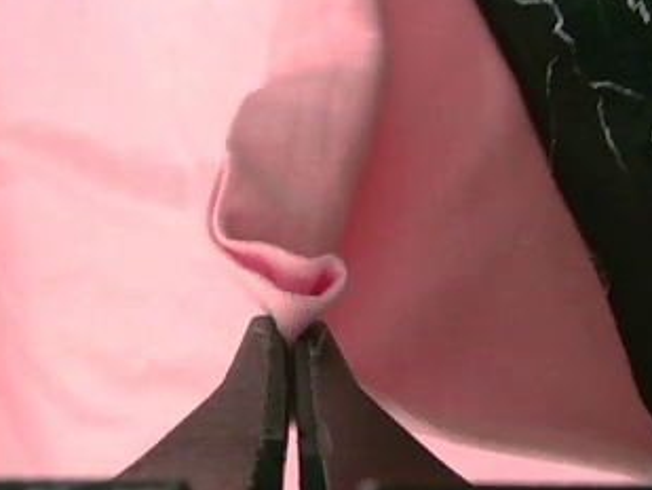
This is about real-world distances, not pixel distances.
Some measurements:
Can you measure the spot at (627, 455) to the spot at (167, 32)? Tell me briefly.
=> Approximately 25.8 cm.
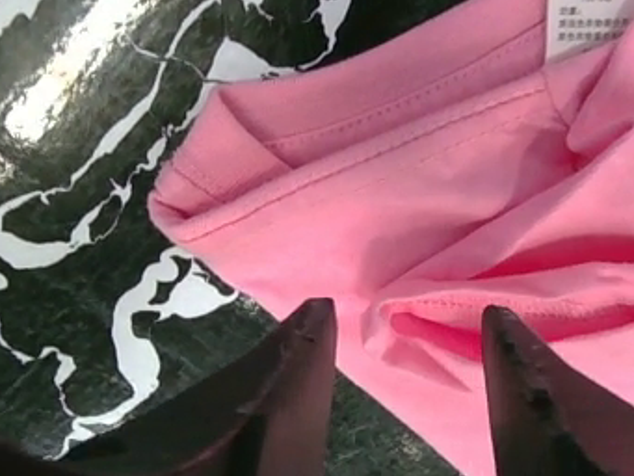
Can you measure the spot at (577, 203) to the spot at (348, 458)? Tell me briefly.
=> Approximately 11.6 cm.
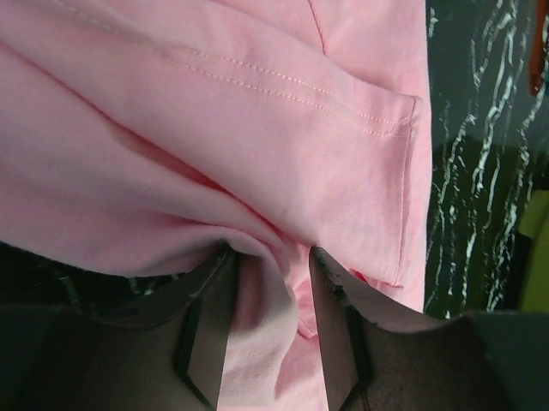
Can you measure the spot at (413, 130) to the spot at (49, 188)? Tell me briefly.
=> Approximately 16.7 cm.
